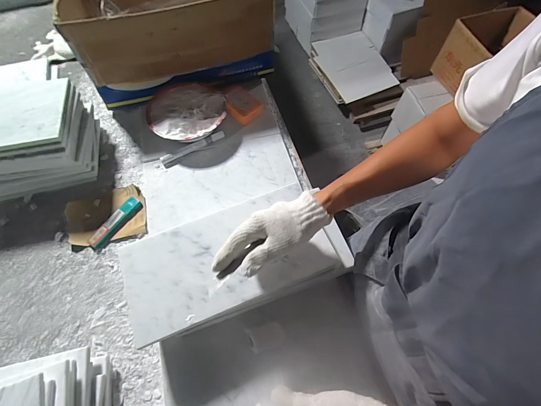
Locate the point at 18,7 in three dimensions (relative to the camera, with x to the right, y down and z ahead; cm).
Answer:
(-85.5, -66.4, 98.9)

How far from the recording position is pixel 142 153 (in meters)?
0.637

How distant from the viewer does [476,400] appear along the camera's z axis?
20.9 cm

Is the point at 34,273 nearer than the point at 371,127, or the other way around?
the point at 34,273

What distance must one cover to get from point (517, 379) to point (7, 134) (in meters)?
0.710

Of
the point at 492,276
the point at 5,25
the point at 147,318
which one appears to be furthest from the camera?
the point at 5,25

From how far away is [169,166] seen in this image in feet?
2.003

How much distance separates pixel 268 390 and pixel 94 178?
524 millimetres

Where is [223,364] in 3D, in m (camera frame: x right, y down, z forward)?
(-0.071, 0.245, 0.441)

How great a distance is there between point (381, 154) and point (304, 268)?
0.193m

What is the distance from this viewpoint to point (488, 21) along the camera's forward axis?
3.643ft

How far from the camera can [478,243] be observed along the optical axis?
0.612 feet

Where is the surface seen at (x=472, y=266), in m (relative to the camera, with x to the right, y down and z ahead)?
(0.132, 0.041, 0.191)

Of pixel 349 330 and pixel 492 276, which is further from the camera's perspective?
pixel 349 330

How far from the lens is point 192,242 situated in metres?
0.450

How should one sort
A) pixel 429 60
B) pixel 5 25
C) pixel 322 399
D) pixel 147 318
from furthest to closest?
pixel 429 60 > pixel 5 25 > pixel 147 318 > pixel 322 399

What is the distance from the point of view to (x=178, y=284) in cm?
42.0

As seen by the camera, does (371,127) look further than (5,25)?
Yes

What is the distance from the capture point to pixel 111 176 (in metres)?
0.619

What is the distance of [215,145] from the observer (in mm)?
634

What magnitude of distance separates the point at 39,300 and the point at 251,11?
0.653 metres

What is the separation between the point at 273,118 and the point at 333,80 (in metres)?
1.076

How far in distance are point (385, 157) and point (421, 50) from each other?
167.6 cm
